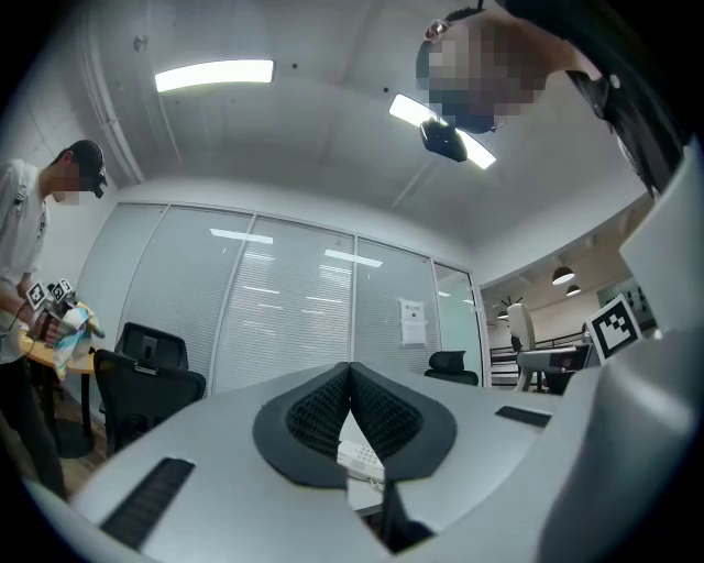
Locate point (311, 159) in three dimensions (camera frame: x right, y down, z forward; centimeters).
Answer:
(-53.1, -175.8, 203.6)

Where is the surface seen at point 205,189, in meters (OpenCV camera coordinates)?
(-1.634, -1.057, 1.388)

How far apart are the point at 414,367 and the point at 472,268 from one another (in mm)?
2053

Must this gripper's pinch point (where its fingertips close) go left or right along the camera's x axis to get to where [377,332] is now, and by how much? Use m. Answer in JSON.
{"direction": "right", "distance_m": 0.260}

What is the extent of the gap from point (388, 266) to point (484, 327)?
184.1 centimetres

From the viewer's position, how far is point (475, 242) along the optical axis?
2521mm

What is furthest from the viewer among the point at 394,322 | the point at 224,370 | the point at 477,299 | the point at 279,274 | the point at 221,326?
the point at 477,299

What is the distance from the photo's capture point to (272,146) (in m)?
1.814

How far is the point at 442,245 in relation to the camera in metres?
2.322

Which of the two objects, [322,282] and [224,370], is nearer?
[224,370]

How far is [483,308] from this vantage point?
2.180m

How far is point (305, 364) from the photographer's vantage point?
1.197m

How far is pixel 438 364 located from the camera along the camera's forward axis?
46.68 inches

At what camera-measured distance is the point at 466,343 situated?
1891mm

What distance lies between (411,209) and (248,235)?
7.437ft

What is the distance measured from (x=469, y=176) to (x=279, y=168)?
2772 mm

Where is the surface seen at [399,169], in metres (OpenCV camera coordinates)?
(0.746, -1.655, 2.110)

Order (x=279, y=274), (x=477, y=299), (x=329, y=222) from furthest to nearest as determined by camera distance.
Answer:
(x=477, y=299) > (x=329, y=222) > (x=279, y=274)

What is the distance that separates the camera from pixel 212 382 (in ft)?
2.997

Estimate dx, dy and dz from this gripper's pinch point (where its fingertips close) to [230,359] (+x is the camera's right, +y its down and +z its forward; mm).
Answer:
(-896, 523, 916)

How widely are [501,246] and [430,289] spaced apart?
1490 millimetres

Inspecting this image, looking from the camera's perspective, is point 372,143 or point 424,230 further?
point 424,230

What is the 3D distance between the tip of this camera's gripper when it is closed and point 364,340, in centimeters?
139.6

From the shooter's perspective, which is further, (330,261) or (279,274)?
(330,261)

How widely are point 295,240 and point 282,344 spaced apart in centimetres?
96.5

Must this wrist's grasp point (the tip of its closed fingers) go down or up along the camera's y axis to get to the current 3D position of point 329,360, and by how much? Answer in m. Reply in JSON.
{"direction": "down", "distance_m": 0.579}

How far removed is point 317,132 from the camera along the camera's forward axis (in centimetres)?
168.8
